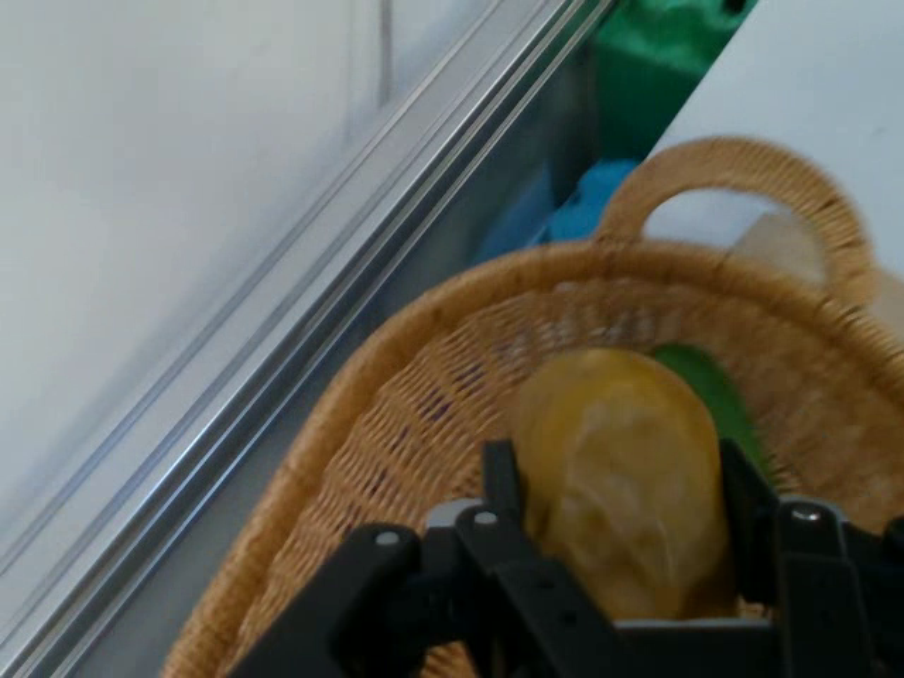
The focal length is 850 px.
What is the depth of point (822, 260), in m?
0.33
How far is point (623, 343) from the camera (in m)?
0.40
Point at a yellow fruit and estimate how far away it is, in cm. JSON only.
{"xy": [616, 444], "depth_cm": 16.3}
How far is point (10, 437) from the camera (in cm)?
45.0
